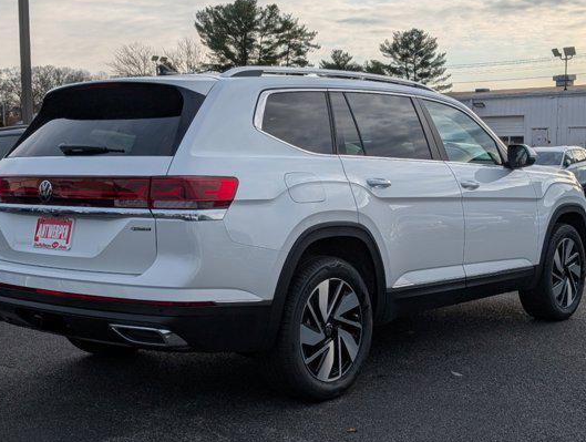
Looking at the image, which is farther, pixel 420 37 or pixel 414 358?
pixel 420 37

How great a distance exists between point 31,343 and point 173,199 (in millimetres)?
2618

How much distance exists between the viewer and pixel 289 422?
4146mm

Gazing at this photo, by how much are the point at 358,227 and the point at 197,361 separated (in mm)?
1557

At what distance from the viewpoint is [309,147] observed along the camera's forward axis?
447cm

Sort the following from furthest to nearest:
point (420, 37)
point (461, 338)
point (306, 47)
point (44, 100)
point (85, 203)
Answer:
point (420, 37)
point (306, 47)
point (461, 338)
point (44, 100)
point (85, 203)

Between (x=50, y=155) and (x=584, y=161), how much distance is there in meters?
24.6

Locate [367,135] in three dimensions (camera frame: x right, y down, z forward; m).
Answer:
(0.45, -0.52, 4.92)

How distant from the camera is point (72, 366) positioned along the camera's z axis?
5.26 meters

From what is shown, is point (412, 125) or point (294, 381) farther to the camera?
point (412, 125)

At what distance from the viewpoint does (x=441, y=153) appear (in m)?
5.43

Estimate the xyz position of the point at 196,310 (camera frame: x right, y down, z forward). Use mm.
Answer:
(-457, 426, 3801)

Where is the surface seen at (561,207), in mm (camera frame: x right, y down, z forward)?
(2147, -106, 6467)

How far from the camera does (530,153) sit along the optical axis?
601 cm

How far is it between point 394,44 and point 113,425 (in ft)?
246

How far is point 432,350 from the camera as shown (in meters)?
5.63

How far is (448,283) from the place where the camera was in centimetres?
527

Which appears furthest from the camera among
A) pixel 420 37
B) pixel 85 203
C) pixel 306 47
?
pixel 420 37

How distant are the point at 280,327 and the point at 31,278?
4.36 ft

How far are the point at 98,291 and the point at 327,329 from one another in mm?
1289

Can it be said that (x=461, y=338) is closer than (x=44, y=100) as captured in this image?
No

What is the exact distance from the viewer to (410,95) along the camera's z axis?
17.8 ft

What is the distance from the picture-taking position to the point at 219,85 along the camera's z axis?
4209 mm
